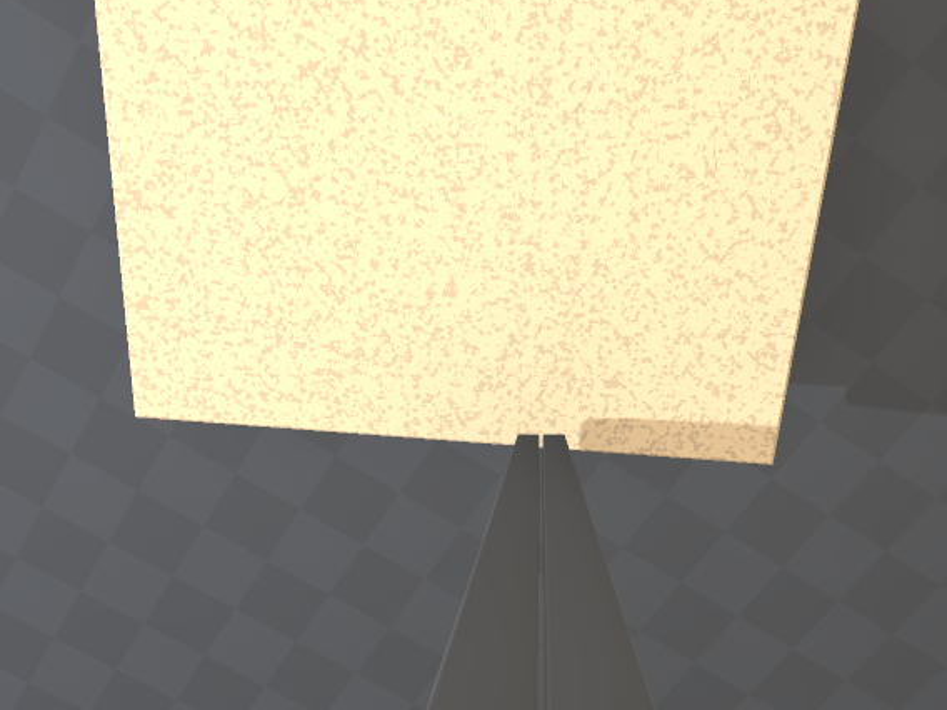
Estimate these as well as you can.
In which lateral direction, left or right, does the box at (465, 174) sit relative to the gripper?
It's left for the box at (465, 174).
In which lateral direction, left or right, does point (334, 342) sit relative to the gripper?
It's left for point (334, 342).
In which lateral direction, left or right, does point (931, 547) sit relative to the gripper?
It's right for point (931, 547).
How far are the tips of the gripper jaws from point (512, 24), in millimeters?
Looks like 84 mm.
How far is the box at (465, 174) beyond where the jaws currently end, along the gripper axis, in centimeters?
0.9 cm more.
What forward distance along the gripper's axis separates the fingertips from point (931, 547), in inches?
Still 2.0 in.
